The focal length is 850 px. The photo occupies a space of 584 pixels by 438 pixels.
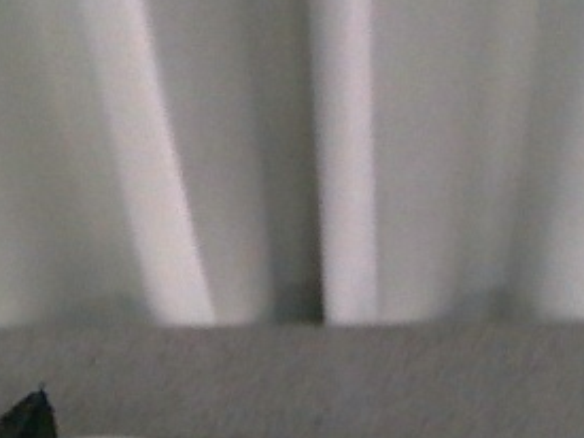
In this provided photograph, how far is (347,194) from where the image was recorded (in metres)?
0.509

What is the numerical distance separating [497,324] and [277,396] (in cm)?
16.6

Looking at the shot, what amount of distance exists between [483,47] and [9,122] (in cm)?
28.0

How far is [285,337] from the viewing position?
0.595m

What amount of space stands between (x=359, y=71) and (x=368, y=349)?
211mm

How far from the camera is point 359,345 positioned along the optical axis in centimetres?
58.2

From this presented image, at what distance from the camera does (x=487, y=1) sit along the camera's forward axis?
444 mm

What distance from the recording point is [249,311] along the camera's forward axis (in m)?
0.588

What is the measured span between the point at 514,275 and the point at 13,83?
0.347 meters

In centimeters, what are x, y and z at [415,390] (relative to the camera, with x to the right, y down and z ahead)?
(8.0, 11.1, 54.7)

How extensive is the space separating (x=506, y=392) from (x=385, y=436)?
0.087m

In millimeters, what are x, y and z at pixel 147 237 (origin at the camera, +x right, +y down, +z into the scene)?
(-93, 12, 547)

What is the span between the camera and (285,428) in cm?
52.6

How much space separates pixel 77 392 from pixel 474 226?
0.283m

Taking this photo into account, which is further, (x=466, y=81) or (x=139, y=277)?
(x=139, y=277)

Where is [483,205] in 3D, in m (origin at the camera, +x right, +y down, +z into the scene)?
(0.121, -0.009, 0.535)

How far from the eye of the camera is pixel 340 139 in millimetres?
487

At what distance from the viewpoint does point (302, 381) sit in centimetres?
55.8

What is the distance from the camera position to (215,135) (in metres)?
0.488

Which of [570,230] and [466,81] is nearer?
[466,81]
